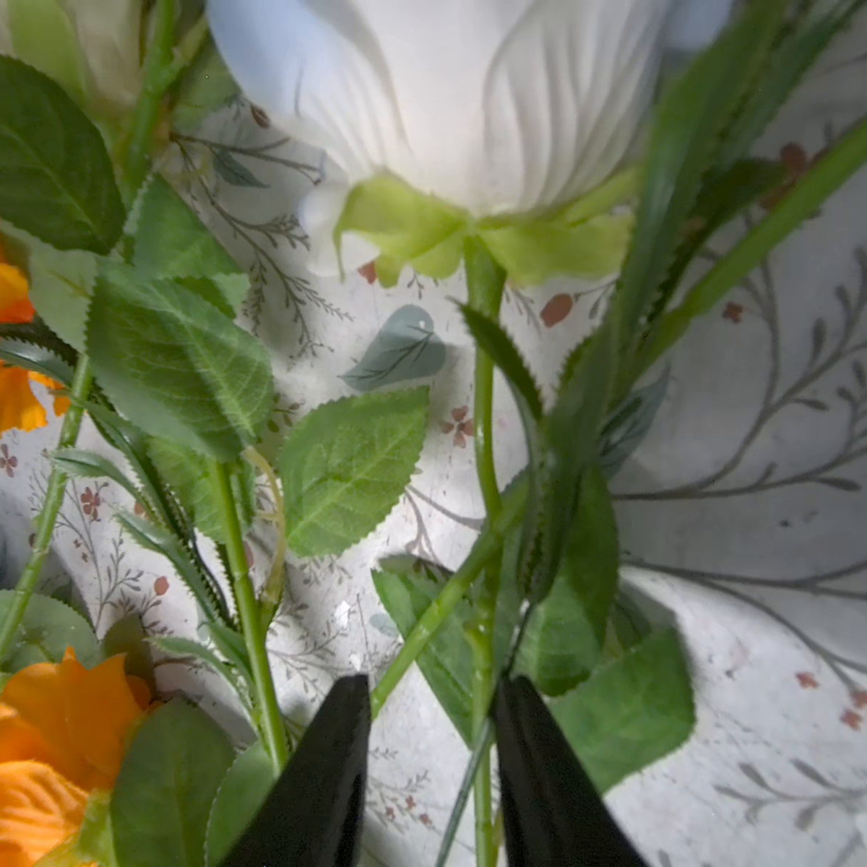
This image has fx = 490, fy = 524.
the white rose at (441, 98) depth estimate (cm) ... 7.1
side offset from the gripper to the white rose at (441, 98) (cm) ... 0.5 left
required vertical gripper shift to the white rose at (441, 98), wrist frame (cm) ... 9.6 up
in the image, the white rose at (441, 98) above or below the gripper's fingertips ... above
